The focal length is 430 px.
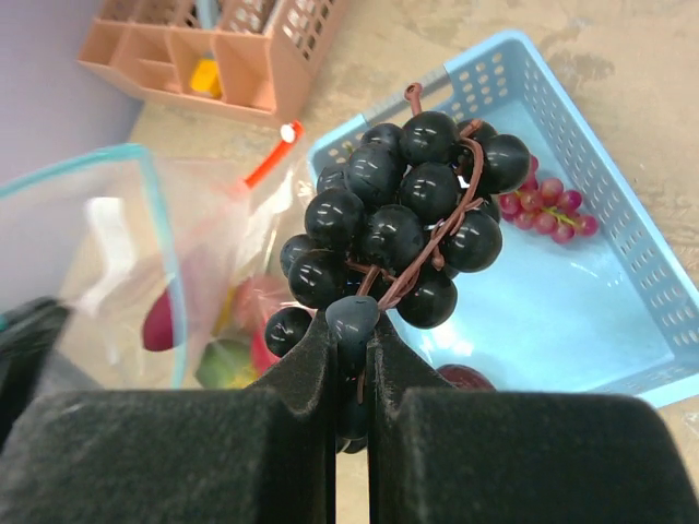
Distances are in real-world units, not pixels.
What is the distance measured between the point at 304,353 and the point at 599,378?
1.057 ft

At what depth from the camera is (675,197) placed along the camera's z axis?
0.345 meters

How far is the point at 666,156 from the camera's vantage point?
13.93 inches

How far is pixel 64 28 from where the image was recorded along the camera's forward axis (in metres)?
0.567

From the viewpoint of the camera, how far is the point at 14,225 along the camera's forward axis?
0.586m

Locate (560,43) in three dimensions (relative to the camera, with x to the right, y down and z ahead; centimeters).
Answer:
(19.8, -21.8, 41.0)

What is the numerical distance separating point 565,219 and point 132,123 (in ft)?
2.138

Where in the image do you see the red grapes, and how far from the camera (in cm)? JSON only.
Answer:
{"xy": [543, 209], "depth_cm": 35.6}

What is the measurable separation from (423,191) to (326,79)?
436 mm

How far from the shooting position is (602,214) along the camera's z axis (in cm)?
34.2

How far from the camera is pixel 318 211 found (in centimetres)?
13.8

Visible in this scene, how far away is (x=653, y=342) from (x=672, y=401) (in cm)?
9.0

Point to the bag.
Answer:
[99,251]

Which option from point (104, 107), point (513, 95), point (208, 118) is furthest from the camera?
point (104, 107)

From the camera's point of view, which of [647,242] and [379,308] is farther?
[647,242]

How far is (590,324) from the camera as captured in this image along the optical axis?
13.69 inches

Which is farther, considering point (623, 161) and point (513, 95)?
point (513, 95)

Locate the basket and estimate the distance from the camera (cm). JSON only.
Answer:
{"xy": [612, 286], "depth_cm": 34.7}

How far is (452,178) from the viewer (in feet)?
0.448

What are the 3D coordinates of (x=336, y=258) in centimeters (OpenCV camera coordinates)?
(-0.6, -0.3, 13.7)
